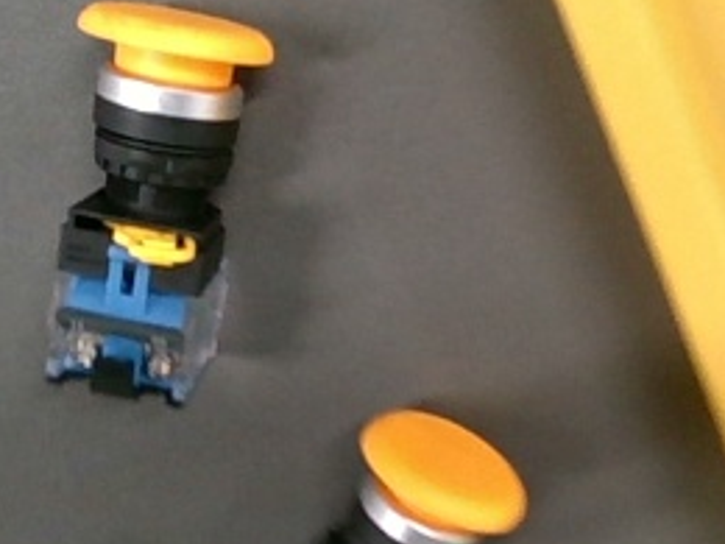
Q: What is the depth value of the spot at pixel (567, 244), in inches?
A: 9.6 inches
Q: Camera distance of the spot at pixel (667, 336), in inches?
A: 9.8 inches
Q: How far back from the lens is the spot at pixel (648, 249), in inches?
A: 9.6 inches
Q: Under 5 inches from the camera, the spot at pixel (402, 143)?
A: Nope
Q: What is the depth value of the spot at pixel (411, 316), in inches?
A: 9.9 inches
Q: Checking: how far is the spot at pixel (23, 87) from my camera right now, in inches?
A: 9.5 inches
